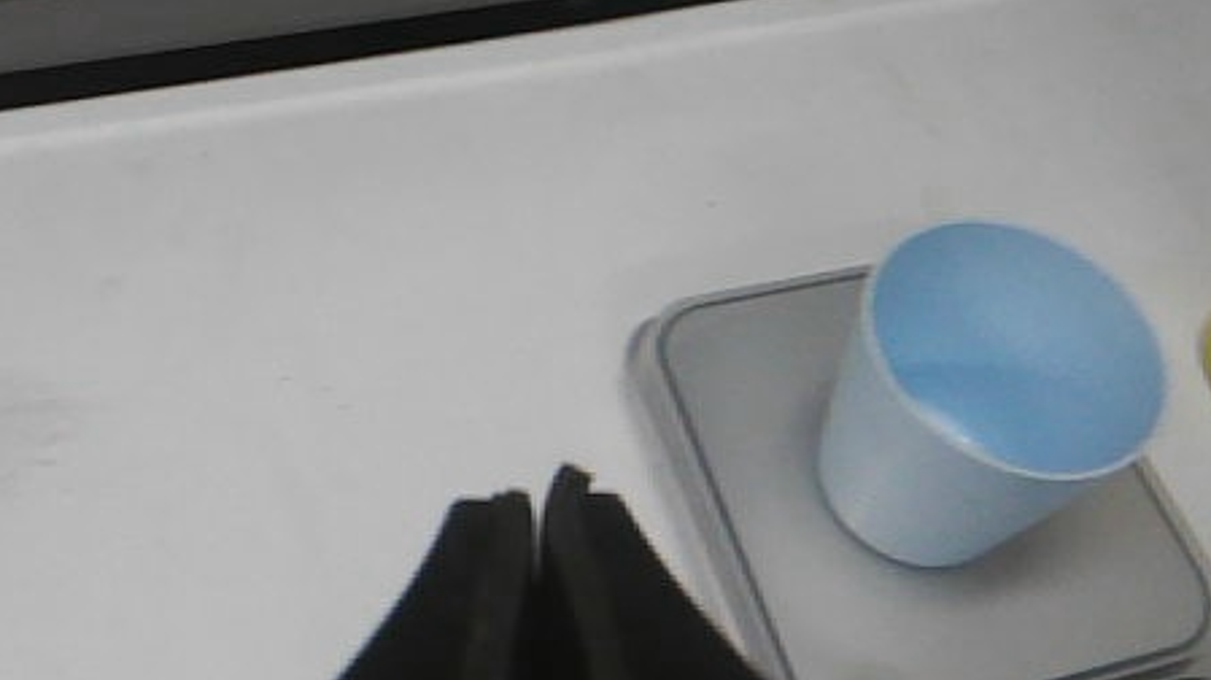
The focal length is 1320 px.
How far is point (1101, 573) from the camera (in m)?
0.389
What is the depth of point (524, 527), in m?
0.117
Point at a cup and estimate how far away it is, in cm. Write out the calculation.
Position in the image: (1001, 384)
Edges: (820, 476), (1121, 286)
Size in pixels = √((1121 − 820)² + (476 − 286)²) = 356 px
Physical size ≈ 9.6 cm
Distance from the camera = focal length × physical size / size in pixels = 1320 × 9.6 / 356 = 35.6 cm
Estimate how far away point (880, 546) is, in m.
0.376
